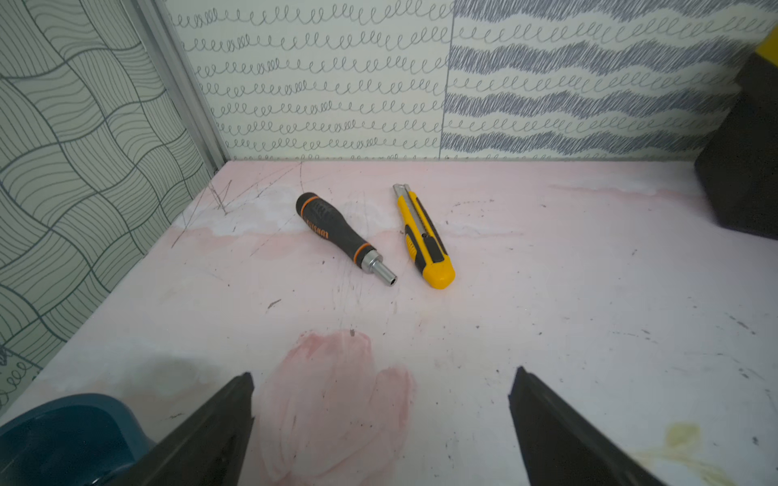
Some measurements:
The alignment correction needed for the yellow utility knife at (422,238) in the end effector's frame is 41mm to the right and 44mm down.
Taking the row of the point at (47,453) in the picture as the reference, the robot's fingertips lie above it.
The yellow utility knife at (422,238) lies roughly 203mm from the fingertips.
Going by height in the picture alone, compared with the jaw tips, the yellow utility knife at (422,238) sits higher.
